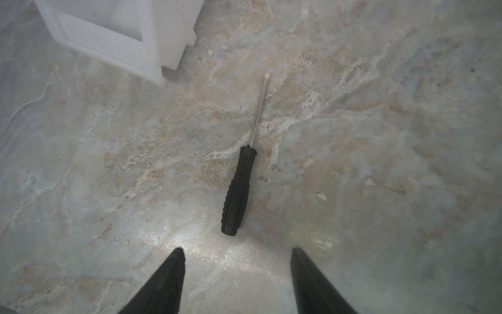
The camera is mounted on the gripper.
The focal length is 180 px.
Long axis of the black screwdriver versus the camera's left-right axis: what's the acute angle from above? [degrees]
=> 75°
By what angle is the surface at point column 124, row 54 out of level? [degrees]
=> 39°
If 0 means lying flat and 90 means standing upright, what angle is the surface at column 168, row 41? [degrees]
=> 85°
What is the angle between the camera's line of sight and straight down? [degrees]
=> 6°
